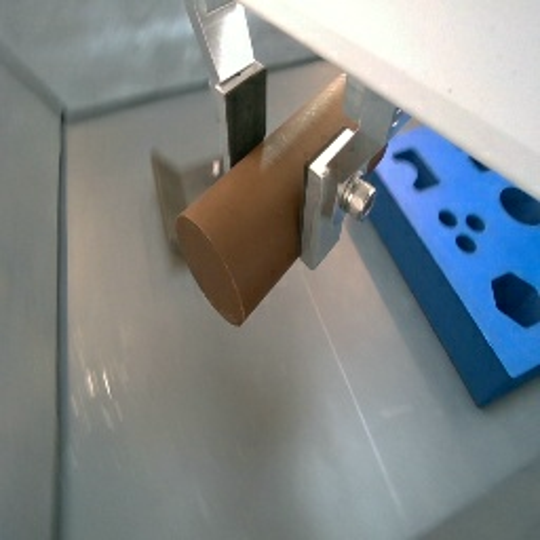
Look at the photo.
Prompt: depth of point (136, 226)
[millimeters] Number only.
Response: 394

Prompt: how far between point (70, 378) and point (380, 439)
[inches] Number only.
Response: 11.2

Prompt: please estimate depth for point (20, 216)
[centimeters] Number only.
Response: 35.5

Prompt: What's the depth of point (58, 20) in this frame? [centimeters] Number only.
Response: 47.8

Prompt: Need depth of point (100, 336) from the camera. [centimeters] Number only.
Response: 32.7

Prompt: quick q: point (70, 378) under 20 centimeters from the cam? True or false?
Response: False

